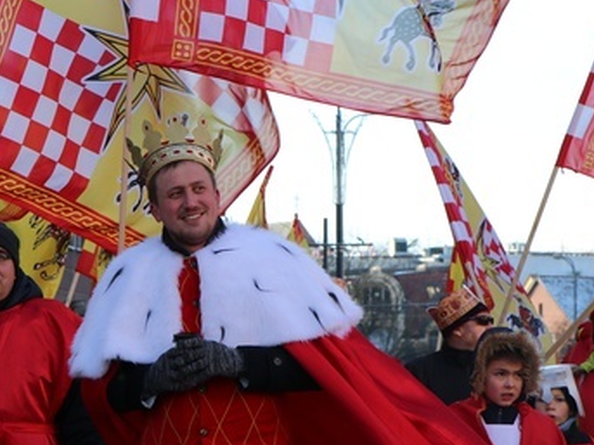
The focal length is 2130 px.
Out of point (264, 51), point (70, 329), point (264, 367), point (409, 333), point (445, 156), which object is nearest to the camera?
point (264, 367)

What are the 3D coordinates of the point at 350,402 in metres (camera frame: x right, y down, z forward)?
(0.16, 0.54, 6.44)

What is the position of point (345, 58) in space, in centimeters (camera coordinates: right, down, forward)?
(22, -74, 960)

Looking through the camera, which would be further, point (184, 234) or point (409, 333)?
point (409, 333)

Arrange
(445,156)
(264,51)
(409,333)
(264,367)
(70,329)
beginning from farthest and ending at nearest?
(409,333), (445,156), (264,51), (70,329), (264,367)

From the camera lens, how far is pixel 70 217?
10153mm

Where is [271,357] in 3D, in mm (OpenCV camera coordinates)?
(-77, 397, 6283)

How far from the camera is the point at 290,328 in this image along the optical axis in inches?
248

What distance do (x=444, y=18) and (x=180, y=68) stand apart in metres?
1.26

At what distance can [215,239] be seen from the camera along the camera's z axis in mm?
6508

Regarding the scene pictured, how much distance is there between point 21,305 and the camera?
7.90 meters

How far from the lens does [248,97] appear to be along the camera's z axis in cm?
1091

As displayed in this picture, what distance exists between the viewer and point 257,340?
20.6 ft

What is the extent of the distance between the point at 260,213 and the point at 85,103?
5811mm

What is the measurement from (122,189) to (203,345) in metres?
2.63

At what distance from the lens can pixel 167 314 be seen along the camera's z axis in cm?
641

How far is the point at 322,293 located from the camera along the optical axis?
21.2 ft

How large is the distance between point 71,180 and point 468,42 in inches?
78.3

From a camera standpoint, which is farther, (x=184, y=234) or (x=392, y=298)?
(x=392, y=298)

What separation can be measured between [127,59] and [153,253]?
363 cm

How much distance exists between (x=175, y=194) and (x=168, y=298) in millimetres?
319

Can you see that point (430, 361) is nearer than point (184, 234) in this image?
No

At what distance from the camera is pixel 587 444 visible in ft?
30.4
